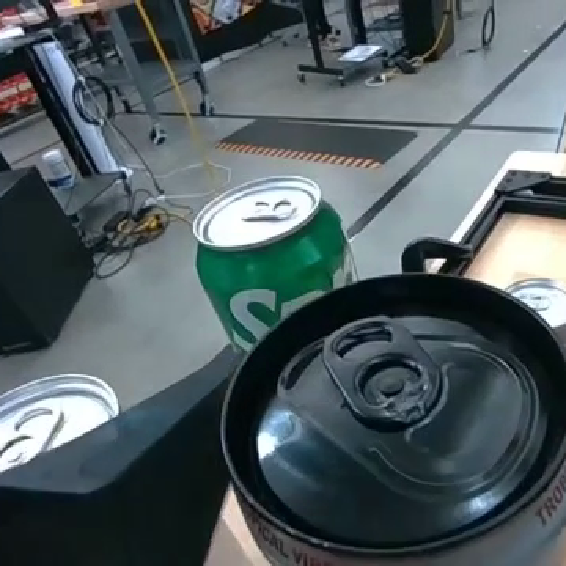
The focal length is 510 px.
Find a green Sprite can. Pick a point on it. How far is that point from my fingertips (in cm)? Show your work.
Where the fingertips would meet: at (405, 376), depth ~ 11.0 cm
Green Sprite can: at (271, 258), depth ~ 19.1 cm
Ahead = object depth - fingertip depth = 19.1 - 11.0 = 8.1 cm
Right of the fingertips ~ -4.3 cm
Down from the fingertips ~ -3.0 cm
Straight-line distance = sqrt(ahead**2 + right**2 + down**2) = sqrt(8.1**2 + (-4.3)**2 + (-3.0)**2) = 9.6 cm
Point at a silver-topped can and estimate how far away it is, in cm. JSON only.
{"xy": [24, 425], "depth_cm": 13.4}
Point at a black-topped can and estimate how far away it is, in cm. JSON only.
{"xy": [400, 417], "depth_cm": 7.5}
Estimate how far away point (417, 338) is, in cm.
8.9
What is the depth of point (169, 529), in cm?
7.1
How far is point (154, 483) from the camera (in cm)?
6.6
